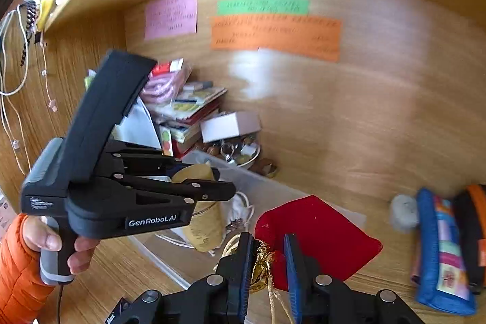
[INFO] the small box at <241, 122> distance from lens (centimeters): 29.8
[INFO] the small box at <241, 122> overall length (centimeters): 9.6
